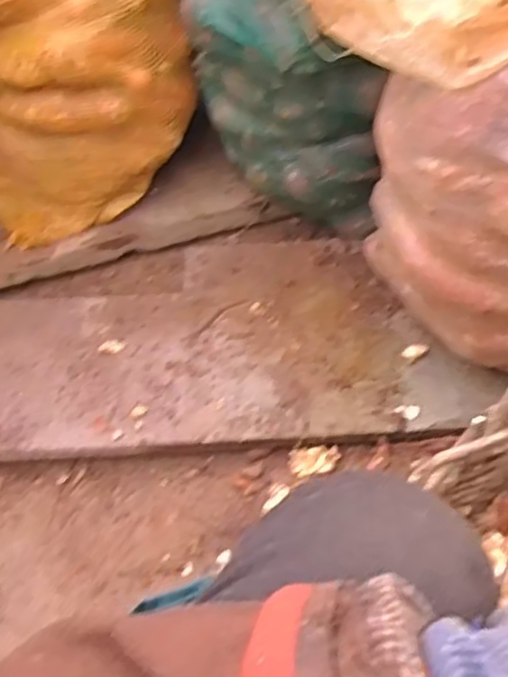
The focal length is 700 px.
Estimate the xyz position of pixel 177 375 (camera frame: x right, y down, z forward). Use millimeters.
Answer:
(-90, 39, 854)

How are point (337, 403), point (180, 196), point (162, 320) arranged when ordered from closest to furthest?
point (337, 403) < point (162, 320) < point (180, 196)

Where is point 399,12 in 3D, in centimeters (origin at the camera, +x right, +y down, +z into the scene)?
(11.8, -26.5, 53.3)

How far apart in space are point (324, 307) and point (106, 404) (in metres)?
0.288

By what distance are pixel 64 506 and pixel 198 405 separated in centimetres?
18.1

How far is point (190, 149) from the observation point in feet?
3.316

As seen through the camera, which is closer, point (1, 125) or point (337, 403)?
point (337, 403)

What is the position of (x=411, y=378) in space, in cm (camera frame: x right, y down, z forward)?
(18.3, 4.3, 82.3)

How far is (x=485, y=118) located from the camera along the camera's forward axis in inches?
22.05

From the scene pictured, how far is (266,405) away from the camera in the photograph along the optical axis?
82.1 centimetres

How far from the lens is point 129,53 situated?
79.9 cm

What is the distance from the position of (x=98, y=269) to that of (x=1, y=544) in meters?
0.374

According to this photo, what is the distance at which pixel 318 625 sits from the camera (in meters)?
0.285

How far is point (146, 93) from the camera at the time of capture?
2.695ft

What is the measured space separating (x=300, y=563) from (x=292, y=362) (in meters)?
0.501

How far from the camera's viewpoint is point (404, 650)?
274 mm

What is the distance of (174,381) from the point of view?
2.785ft

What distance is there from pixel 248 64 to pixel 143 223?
30.6cm

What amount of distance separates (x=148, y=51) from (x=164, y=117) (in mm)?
81

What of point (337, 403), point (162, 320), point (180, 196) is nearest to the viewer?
point (337, 403)

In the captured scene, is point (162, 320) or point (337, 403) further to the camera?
point (162, 320)

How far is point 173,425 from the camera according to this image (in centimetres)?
81.4
